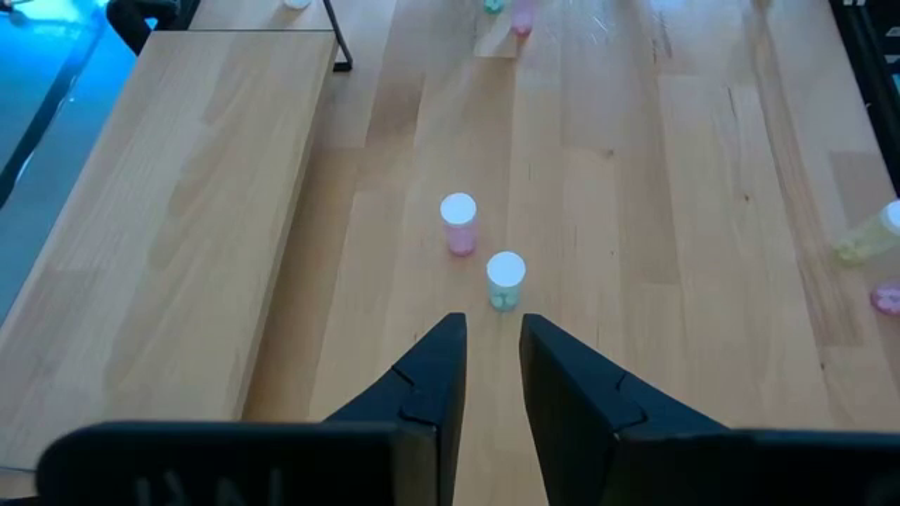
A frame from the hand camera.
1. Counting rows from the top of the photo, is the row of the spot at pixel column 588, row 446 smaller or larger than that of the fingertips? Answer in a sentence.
The row number is larger for the spot at pixel column 588, row 446.
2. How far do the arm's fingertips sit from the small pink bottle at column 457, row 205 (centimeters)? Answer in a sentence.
The straight-line distance between the gripper tips and the small pink bottle at column 457, row 205 is 23.5 cm.
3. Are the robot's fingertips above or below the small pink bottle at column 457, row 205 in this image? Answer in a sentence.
In the image, the robot's fingertips are below the small pink bottle at column 457, row 205.
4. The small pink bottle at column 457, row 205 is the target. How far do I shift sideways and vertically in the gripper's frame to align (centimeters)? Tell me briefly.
Shift 0.8 cm to the left and 2.4 cm down.
